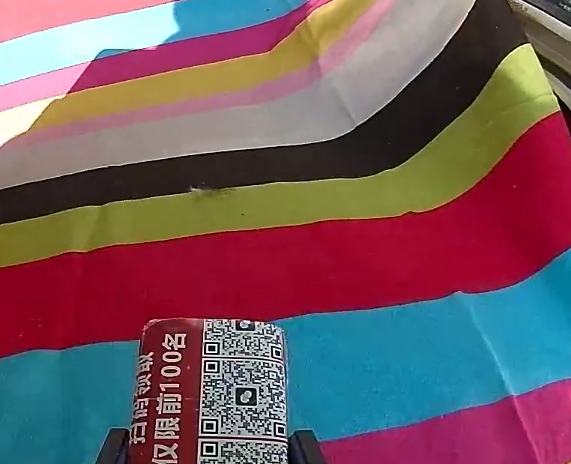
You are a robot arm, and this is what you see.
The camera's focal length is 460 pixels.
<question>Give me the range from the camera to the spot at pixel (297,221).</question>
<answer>Roughly 26.8 centimetres from the viewpoint.</answer>
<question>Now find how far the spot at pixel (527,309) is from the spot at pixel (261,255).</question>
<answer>That's roughly 15.0 centimetres.</answer>
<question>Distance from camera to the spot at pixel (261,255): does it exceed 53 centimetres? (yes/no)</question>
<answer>No.</answer>
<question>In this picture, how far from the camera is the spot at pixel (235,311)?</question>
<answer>About 21.8 centimetres.</answer>
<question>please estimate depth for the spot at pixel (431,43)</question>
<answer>I'd say 28.3 centimetres.</answer>
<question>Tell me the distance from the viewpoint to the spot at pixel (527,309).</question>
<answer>That's 22.7 centimetres.</answer>
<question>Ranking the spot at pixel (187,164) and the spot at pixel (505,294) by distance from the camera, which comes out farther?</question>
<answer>The spot at pixel (187,164) is further.</answer>
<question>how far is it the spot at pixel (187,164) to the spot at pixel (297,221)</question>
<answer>~9.1 centimetres</answer>
